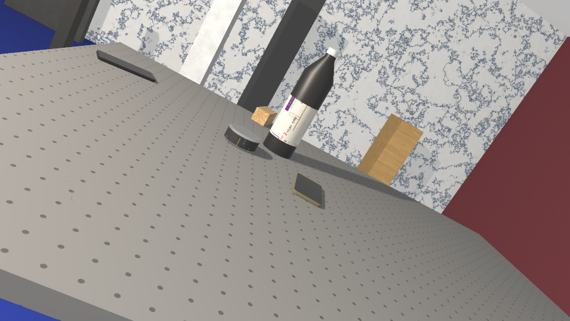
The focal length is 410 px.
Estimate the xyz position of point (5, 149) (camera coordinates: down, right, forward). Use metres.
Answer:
(-0.012, -0.320, 0.470)

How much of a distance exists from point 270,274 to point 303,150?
0.836 m

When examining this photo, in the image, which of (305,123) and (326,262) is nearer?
(326,262)

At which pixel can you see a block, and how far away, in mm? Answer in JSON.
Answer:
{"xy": [264, 116], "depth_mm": 1342}

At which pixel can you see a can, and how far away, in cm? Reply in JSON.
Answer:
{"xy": [242, 138], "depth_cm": 95.7}

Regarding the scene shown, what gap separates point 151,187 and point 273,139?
56.2cm

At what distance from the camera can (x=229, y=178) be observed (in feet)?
2.504

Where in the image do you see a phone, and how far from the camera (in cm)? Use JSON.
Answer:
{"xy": [307, 190], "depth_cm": 92.9}

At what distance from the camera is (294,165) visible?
3.599 feet

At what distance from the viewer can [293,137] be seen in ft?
3.602

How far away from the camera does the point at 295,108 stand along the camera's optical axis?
3.529 feet

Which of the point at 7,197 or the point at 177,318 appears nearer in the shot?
the point at 177,318

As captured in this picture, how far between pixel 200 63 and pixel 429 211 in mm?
1600

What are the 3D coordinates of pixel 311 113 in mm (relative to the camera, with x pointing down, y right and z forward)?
(-125, 70, 1085)

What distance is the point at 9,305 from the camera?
1.030m

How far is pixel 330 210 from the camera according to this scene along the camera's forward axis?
91.1cm

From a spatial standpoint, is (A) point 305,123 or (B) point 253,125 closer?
(A) point 305,123

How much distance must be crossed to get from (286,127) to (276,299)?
0.652 meters

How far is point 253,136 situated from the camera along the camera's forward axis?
995 millimetres

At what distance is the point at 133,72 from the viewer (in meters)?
1.074
